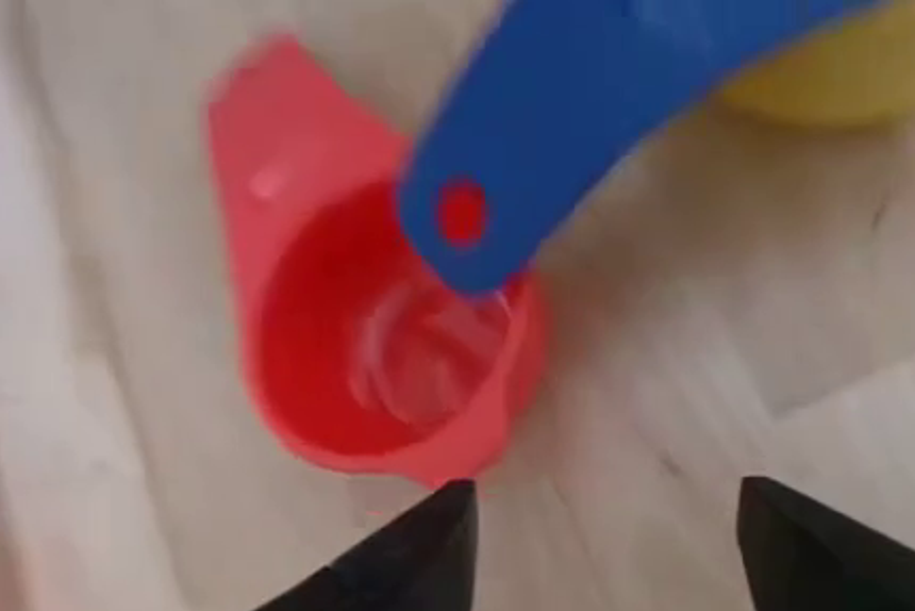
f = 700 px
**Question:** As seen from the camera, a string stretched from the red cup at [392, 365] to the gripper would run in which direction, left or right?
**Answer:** right

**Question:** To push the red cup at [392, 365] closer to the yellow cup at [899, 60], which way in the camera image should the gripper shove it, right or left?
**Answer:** right

